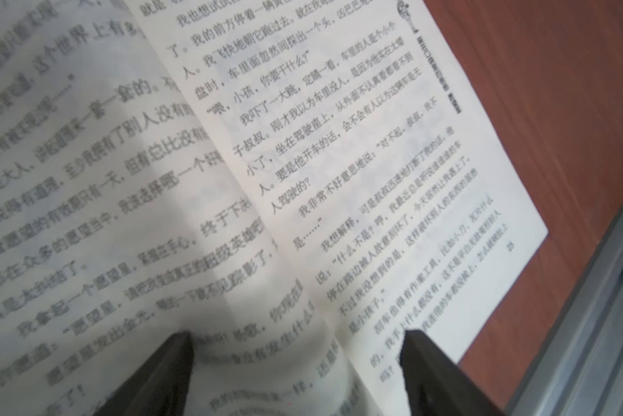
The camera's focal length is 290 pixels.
Does the extended centerline of the gripper come within 1 inch of the page at (84,238)? -> No
